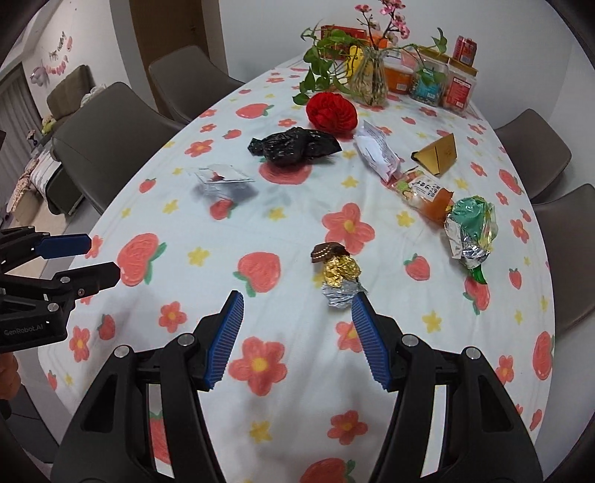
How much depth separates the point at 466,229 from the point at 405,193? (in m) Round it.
0.08 m
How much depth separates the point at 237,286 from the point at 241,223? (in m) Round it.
0.04 m
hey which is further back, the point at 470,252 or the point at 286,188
The point at 286,188
